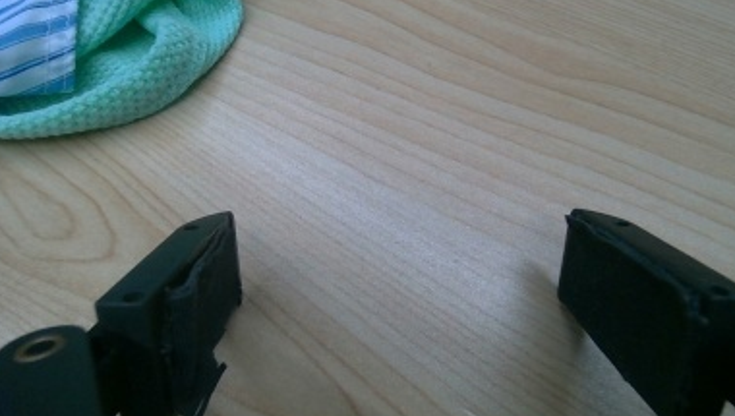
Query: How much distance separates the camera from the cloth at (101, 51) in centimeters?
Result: 13.0 cm
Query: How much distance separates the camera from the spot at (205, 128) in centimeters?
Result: 12.7 cm
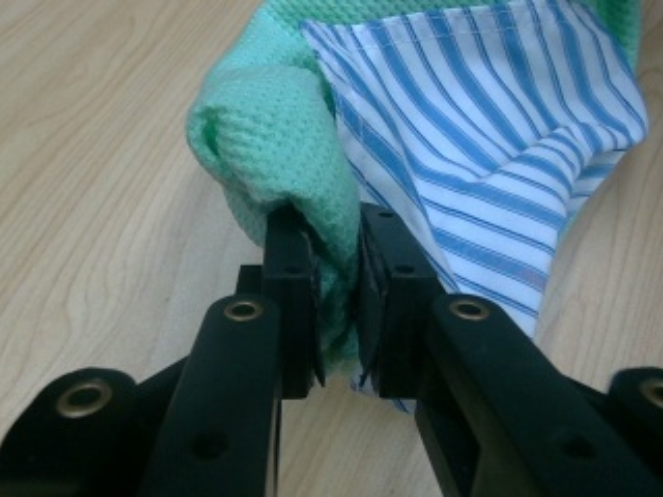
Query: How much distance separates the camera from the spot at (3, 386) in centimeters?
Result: 14.7 cm
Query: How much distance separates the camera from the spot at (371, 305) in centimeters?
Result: 8.5 cm
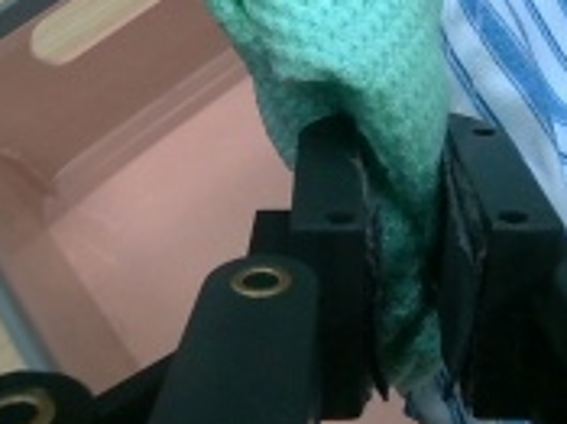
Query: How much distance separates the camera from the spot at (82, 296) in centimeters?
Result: 30.1 cm
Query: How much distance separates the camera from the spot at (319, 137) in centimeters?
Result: 9.7 cm
